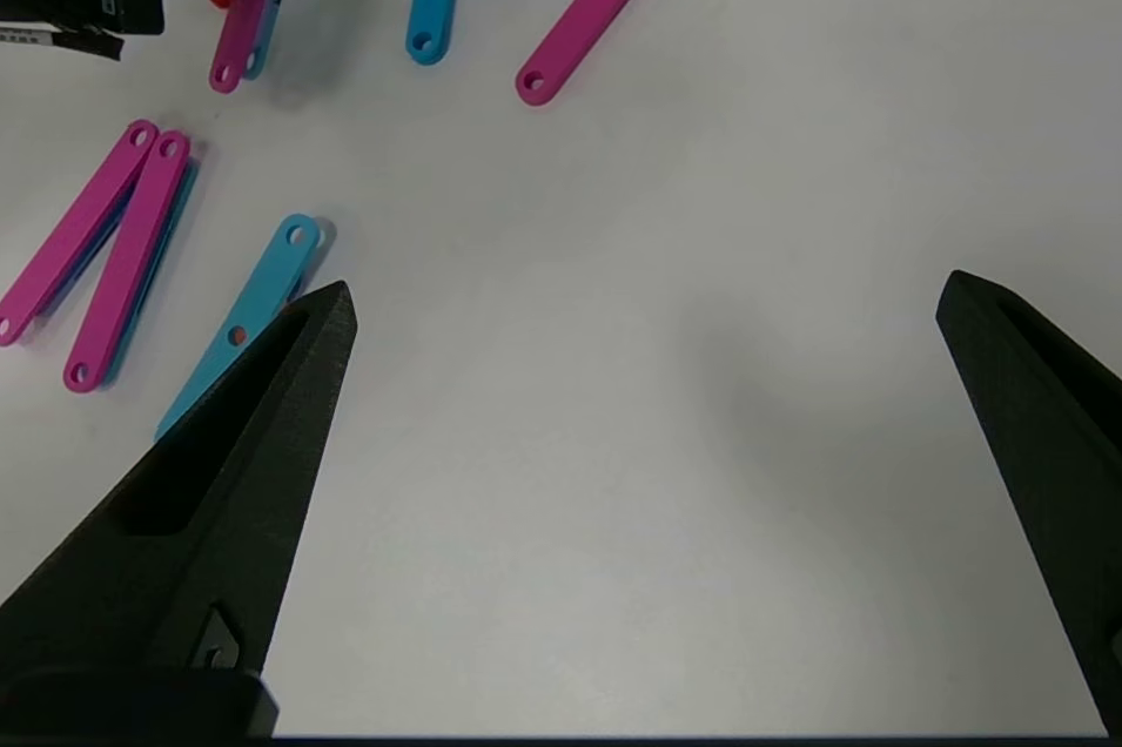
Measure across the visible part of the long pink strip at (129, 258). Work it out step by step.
Real size ≈ 12.8 cm
Endpoints: (78, 391), (179, 132)
Size in the image = √((179 - 78)² + (391 - 132)²) = 278 px
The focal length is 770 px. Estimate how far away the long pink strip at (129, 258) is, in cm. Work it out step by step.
Depth = focal length · real size / size in the image = 770 · 12.8 / 278 = 35.5 cm
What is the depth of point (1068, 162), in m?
0.275
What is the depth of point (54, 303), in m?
0.372
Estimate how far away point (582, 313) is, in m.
0.304
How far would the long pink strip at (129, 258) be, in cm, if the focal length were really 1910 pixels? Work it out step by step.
Depth = focal length · real size / size in the image = 1910 · 12.8 / 278 = 87.9 cm
